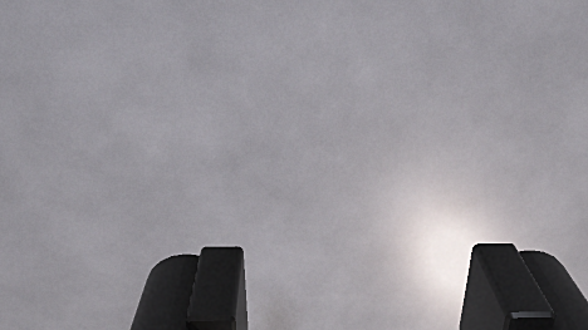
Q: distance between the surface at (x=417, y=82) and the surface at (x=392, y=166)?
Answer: approx. 2.2 inches
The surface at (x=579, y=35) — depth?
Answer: approx. 13.2 inches
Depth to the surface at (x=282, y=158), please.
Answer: approx. 13.7 inches
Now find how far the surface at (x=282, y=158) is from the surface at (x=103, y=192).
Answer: approx. 4.2 inches
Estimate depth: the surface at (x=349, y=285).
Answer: approx. 15.9 inches
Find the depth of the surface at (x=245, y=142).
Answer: approx. 13.4 inches
